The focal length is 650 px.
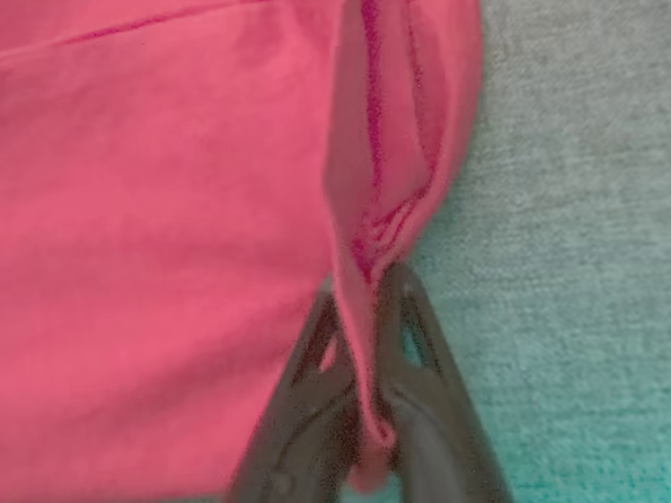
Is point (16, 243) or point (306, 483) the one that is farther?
point (16, 243)

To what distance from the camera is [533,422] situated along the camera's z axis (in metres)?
0.091

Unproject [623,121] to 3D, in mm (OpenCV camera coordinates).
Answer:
(48, -22, 105)

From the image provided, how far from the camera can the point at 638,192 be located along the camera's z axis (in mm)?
99

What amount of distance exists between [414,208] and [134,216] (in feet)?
0.155

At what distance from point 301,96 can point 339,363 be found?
4.9 cm

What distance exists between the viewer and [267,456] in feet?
0.234

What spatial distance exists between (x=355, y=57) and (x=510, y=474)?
0.067 m

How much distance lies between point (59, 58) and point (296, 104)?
4.8cm

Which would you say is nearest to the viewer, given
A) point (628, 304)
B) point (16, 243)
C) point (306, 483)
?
point (306, 483)

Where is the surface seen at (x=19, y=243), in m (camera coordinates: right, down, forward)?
(-0.055, -0.001, 0.114)

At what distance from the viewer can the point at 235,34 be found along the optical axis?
118 mm

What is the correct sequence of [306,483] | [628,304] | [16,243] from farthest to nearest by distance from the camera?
[16,243], [628,304], [306,483]

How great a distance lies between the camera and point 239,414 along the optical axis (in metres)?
0.097

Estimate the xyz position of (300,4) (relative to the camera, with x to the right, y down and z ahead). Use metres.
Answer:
(-0.007, -0.045, 0.117)

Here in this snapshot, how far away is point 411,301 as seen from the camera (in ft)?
0.293

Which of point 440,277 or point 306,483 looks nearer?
point 306,483

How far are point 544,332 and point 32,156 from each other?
95 millimetres

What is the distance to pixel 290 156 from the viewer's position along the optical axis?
0.106 metres

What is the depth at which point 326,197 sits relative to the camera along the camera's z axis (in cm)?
9.5

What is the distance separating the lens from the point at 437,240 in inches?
4.07

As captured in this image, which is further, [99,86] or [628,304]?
[99,86]

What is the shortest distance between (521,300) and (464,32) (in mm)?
50
